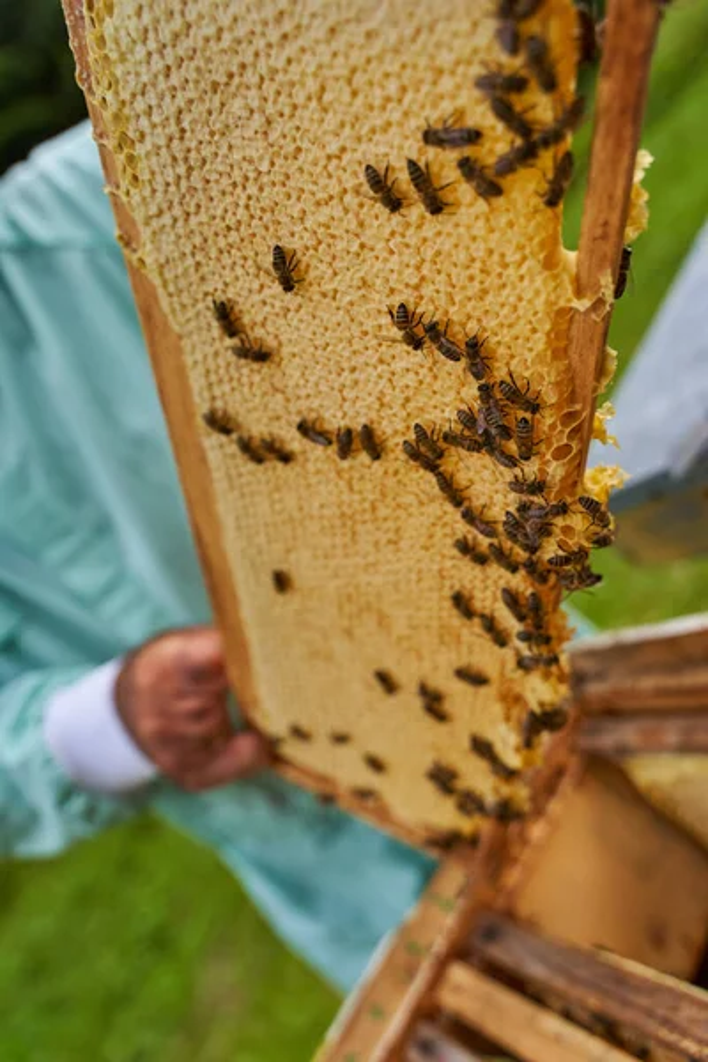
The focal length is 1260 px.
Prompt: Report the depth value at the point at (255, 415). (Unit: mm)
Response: 674 mm, roughly.

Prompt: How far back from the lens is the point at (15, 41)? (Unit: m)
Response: 1.019 m, roughly.

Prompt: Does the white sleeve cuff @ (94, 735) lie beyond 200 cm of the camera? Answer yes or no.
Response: no

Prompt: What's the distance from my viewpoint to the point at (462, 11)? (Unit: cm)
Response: About 50.6 cm from the camera.

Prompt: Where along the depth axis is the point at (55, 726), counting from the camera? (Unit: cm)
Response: Roughly 90.8 cm.

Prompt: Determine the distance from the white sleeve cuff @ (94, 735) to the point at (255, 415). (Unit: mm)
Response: I'd say 338 mm.

